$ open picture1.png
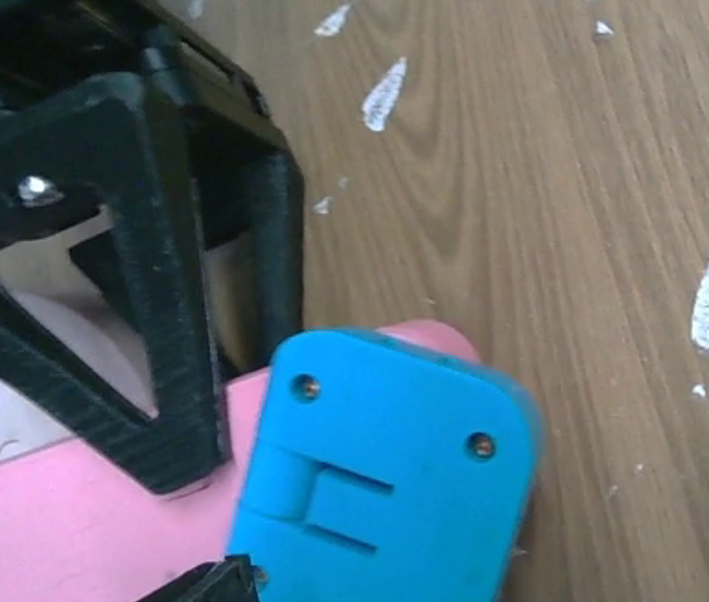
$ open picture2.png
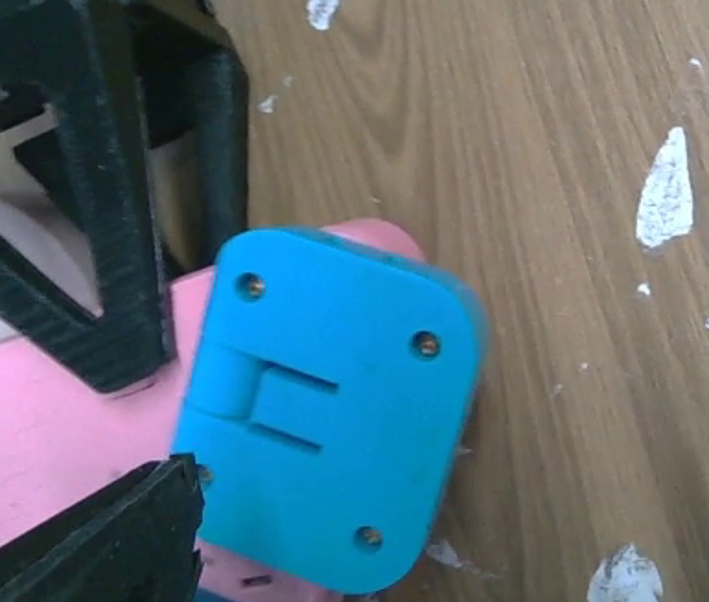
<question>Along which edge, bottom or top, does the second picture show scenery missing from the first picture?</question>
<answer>bottom</answer>
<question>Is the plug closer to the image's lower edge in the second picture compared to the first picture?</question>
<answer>no</answer>
